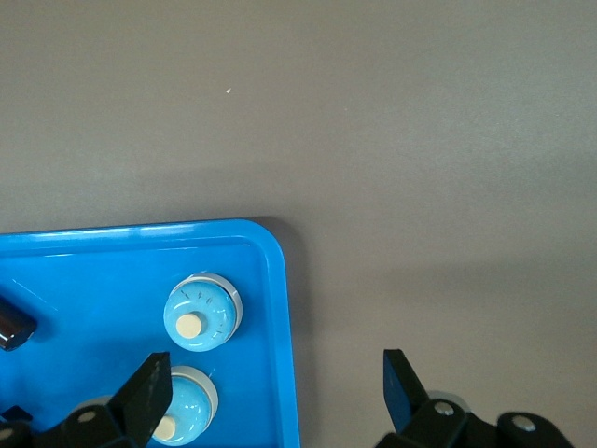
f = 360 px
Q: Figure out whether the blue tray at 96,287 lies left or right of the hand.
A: left
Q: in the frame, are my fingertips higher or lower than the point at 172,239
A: lower
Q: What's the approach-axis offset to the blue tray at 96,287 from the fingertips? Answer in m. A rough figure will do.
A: 0.16
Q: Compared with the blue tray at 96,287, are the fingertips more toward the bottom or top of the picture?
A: bottom
